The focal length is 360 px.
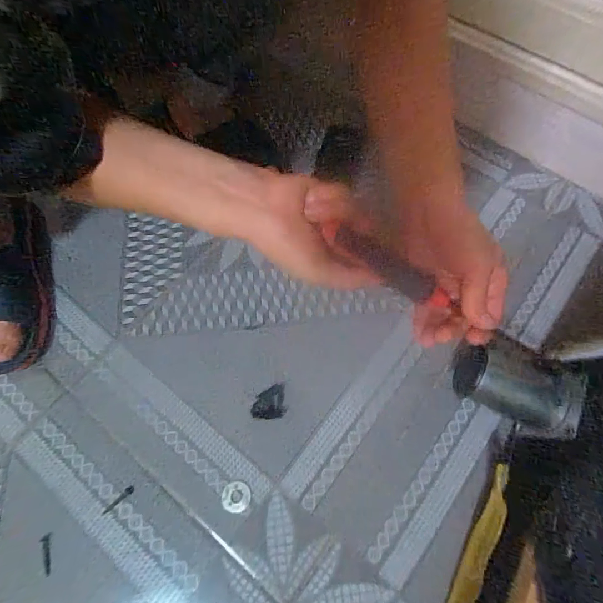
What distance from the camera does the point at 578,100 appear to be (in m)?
0.41

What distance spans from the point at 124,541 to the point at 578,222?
61.9 cm

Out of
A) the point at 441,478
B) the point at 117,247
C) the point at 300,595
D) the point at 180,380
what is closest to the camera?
the point at 300,595

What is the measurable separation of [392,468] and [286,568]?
13.3cm

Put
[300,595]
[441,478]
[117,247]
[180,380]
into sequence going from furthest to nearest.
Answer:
[117,247] → [180,380] → [441,478] → [300,595]

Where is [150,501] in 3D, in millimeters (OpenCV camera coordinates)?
(-145, 192, 344)

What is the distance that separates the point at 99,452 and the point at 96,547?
0.273ft

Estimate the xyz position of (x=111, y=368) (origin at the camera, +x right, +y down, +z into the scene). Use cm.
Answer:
(-20.7, 7.4, 39.2)

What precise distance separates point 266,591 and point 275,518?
5.7 centimetres

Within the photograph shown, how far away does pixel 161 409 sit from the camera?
14.84 inches

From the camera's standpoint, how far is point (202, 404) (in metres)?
0.38

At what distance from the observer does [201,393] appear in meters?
0.38

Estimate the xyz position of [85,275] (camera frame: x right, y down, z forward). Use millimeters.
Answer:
(-259, -31, 431)

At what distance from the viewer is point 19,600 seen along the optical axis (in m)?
0.31

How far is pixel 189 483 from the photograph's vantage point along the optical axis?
350mm

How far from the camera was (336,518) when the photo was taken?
0.34 metres

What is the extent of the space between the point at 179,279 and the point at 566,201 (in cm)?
49.6

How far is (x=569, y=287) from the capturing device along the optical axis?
0.43 metres

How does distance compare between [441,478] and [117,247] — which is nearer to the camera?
[441,478]

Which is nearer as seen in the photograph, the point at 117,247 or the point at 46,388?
the point at 46,388

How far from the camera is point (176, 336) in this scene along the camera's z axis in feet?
1.33

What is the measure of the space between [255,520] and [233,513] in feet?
0.07
